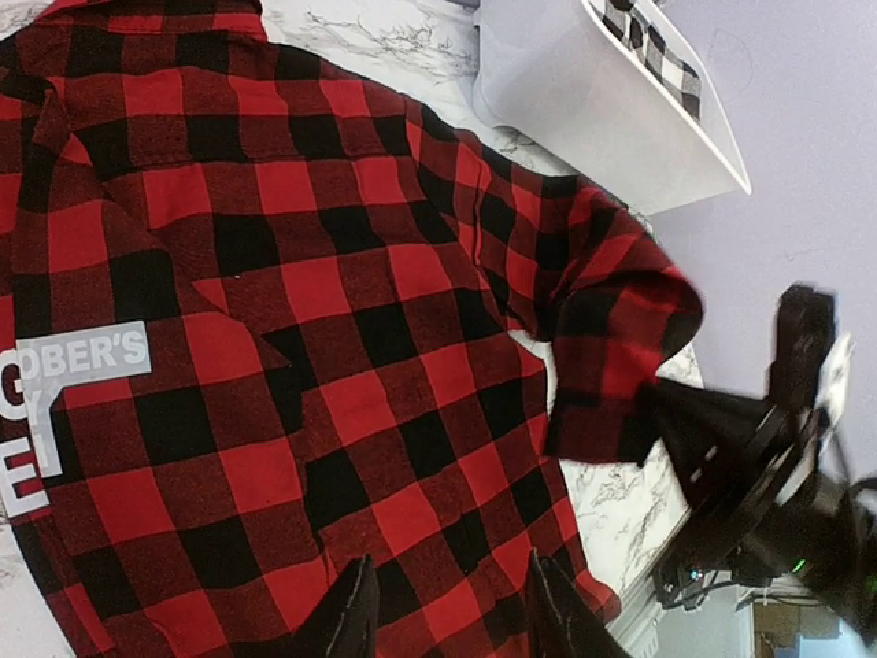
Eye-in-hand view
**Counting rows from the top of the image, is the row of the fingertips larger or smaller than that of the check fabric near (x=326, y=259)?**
larger

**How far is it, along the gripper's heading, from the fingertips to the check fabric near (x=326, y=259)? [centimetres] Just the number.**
22.2

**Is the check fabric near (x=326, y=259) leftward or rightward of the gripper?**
left

